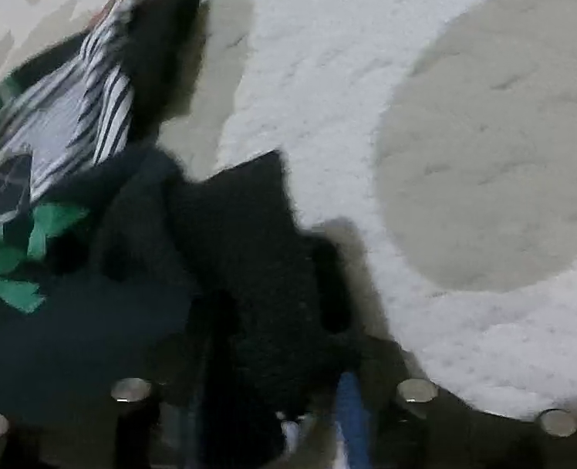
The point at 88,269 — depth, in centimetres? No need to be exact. Roughly 16 cm.
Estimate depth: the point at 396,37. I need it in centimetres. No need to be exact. Roughly 15 cm.
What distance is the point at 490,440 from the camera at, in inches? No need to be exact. Roughly 3 in.
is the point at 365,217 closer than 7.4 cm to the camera No.
